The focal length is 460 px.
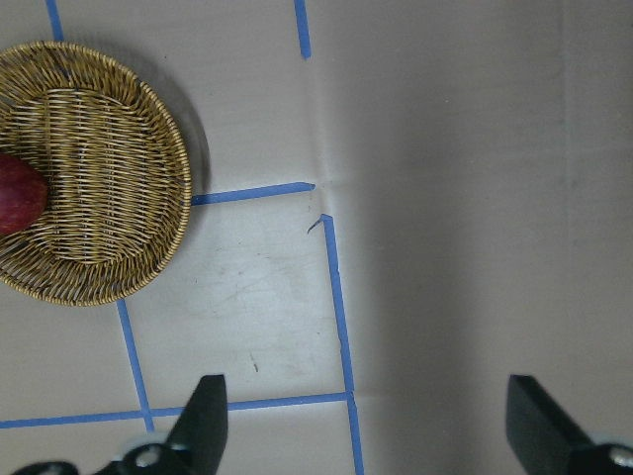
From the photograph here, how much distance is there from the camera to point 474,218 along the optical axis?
1.521 feet

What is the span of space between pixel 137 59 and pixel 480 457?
56.1 cm

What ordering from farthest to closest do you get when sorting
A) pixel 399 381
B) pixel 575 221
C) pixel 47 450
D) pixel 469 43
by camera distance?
pixel 47 450
pixel 399 381
pixel 575 221
pixel 469 43

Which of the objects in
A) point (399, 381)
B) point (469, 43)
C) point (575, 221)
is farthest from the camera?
point (399, 381)

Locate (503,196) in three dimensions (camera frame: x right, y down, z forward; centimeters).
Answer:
(17.7, -4.0, 45.7)

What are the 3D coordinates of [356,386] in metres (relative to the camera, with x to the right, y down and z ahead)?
(0.035, 0.166, 0.514)

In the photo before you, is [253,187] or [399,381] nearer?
[253,187]

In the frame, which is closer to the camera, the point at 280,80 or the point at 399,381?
the point at 280,80

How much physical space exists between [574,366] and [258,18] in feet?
1.577

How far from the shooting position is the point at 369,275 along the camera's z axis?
0.484 meters

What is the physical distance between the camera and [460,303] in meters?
0.485

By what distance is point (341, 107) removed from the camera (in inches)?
17.55

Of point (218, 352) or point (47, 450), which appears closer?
point (218, 352)

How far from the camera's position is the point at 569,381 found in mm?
500

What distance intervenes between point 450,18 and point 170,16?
0.261 metres

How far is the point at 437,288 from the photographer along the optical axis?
483 mm

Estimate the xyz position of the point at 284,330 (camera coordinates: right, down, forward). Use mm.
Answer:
(-44, 102, 504)

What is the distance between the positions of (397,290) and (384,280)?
0.057 feet

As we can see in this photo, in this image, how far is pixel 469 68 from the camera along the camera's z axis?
0.431 metres

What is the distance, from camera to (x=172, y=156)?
1.467 ft

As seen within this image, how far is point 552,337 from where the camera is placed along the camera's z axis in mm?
489

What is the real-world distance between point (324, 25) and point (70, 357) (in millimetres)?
454

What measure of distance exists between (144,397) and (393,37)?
18.53 inches
